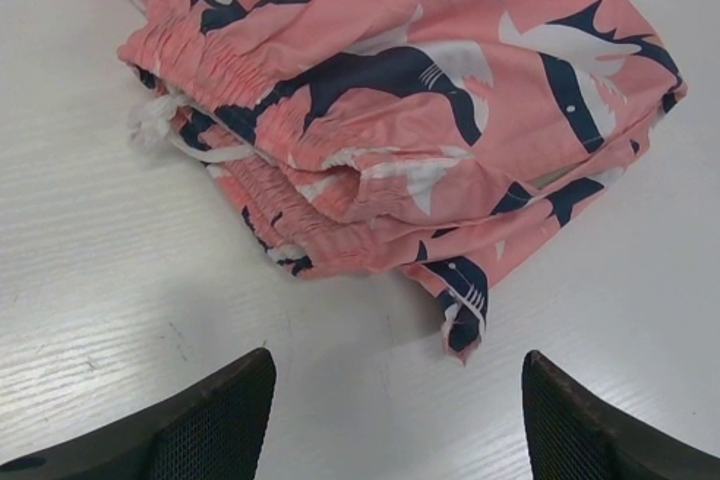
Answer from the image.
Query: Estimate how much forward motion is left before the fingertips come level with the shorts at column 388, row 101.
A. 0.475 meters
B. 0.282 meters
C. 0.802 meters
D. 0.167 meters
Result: D. 0.167 meters
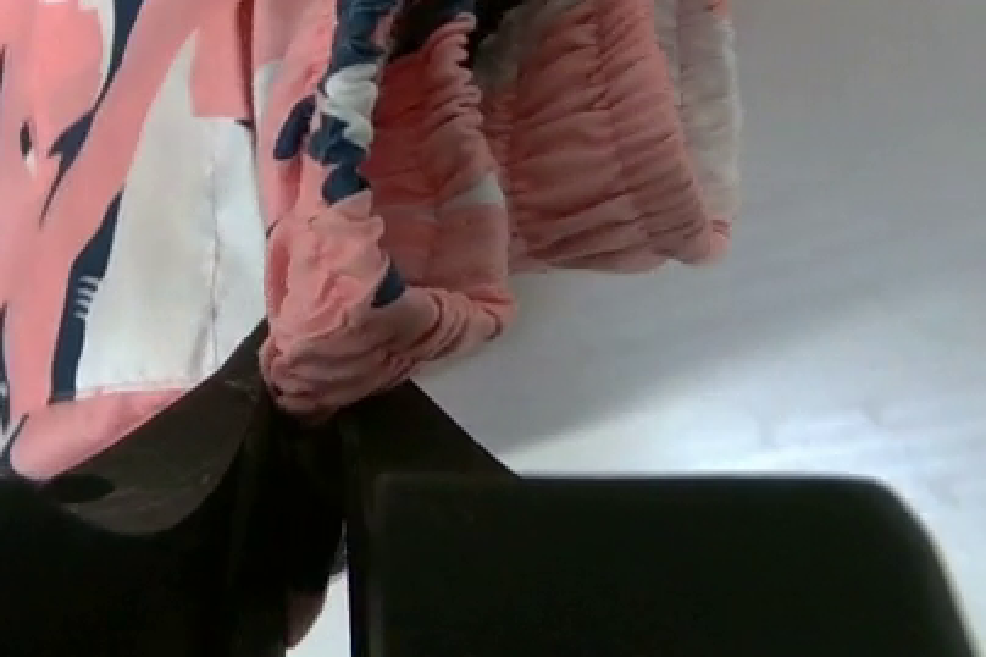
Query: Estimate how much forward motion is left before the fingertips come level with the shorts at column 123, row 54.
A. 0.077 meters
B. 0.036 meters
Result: A. 0.077 meters
